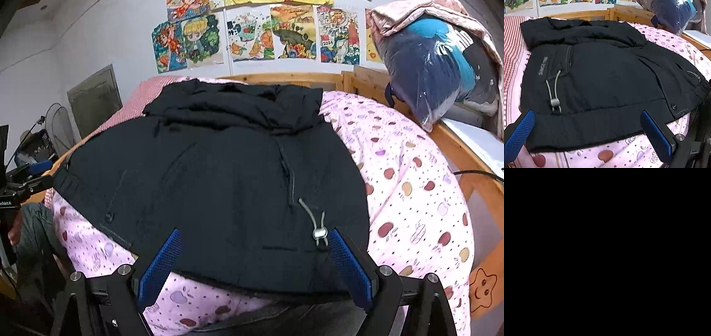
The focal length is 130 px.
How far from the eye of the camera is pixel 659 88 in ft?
0.65

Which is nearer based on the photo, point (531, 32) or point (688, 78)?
point (688, 78)

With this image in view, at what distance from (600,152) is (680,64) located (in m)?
0.33

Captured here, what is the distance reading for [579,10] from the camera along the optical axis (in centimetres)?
104.9

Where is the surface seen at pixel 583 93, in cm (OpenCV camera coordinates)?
(-2.7, 1.1, 14.3)

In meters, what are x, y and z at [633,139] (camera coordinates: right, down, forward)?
(0.039, 0.078, 0.166)

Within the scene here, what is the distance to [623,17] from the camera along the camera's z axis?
109.1cm

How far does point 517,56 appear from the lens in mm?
292

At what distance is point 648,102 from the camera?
0.549ft

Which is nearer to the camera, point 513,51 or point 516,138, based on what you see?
point 516,138

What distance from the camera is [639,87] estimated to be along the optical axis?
6.92 inches

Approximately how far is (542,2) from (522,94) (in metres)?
1.07

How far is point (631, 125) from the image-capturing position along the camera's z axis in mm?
138

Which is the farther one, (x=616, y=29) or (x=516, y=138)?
(x=616, y=29)

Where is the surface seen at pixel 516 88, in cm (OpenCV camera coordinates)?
(-15.6, 1.1, 18.0)

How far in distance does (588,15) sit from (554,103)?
1.17 meters

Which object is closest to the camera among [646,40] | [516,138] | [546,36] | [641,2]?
[516,138]

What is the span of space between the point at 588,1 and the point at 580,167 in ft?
4.22

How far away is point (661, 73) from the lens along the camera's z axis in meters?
0.24

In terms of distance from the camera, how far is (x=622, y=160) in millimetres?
142

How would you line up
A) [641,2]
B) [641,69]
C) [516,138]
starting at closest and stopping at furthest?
[516,138]
[641,69]
[641,2]

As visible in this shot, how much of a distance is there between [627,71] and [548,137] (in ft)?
0.45

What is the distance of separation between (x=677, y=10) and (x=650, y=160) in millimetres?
753
